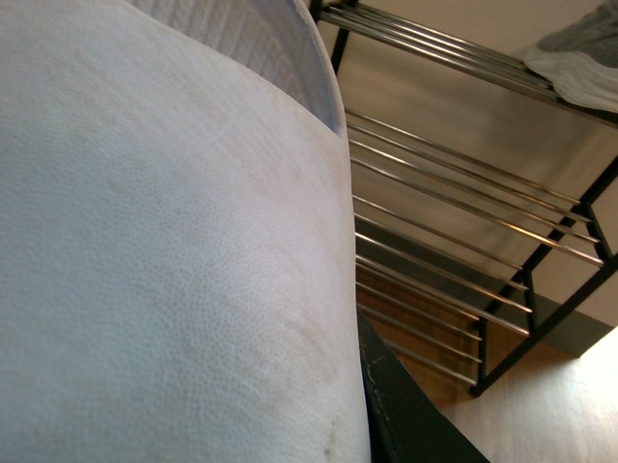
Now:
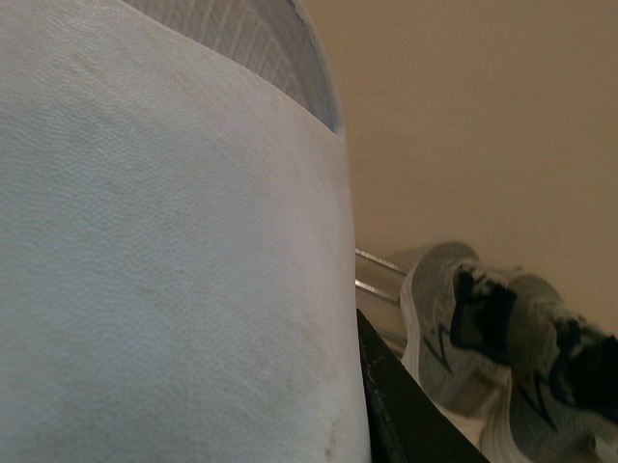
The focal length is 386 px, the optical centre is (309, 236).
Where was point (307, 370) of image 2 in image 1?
moved
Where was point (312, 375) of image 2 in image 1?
moved
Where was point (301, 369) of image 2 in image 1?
moved
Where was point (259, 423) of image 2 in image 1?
moved
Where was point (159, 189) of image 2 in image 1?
moved
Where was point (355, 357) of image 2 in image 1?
on the gripper
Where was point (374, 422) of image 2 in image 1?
on the gripper
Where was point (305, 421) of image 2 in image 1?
moved
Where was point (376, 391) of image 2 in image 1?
on the gripper
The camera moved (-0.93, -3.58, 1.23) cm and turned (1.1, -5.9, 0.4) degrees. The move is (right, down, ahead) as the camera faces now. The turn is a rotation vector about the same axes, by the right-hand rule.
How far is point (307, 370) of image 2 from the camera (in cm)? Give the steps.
Match in image 1: it moved, so can't triangulate
Depth ~ 6.4 cm
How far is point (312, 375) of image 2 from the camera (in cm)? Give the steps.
Match in image 1: it moved, so can't triangulate
Depth ~ 6.6 cm
